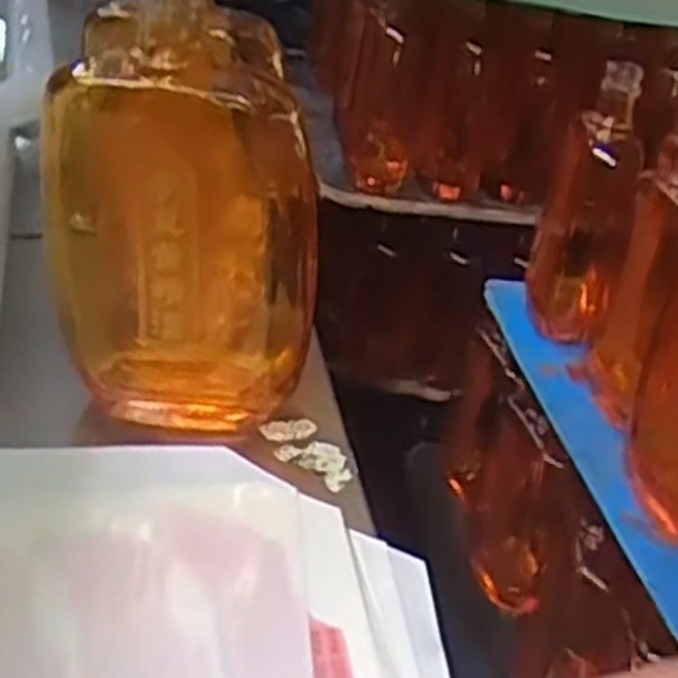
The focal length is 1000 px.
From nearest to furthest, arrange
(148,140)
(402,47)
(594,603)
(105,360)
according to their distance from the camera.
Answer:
(148,140) < (105,360) < (594,603) < (402,47)

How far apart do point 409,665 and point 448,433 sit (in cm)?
81.2

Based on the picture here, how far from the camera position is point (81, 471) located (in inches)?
16.47

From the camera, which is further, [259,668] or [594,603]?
[594,603]

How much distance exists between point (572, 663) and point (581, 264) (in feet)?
1.333

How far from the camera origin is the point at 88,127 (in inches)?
15.87

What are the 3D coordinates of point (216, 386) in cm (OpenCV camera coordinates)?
(-5.6, 2.2, 46.8)

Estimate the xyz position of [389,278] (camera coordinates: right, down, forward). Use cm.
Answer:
(5.4, -6.4, 106.1)

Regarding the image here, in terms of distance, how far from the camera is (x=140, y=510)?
40.0cm

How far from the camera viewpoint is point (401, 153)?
3.330ft

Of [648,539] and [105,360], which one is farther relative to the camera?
[648,539]

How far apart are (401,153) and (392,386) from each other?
267mm

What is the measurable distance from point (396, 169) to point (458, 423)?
0.305 metres

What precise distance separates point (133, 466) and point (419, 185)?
0.669 meters

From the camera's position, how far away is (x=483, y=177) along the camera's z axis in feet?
3.384

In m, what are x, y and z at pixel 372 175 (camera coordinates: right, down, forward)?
(0.034, -0.162, 1.008)

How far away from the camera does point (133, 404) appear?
46.6 centimetres

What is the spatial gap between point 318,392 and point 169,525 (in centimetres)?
11.6

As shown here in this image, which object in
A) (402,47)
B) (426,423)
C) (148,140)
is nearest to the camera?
(148,140)

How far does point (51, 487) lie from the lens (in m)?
0.410

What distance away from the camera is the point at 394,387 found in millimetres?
1136

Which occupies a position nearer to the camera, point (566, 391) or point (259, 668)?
point (259, 668)

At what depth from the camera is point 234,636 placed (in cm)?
35.0
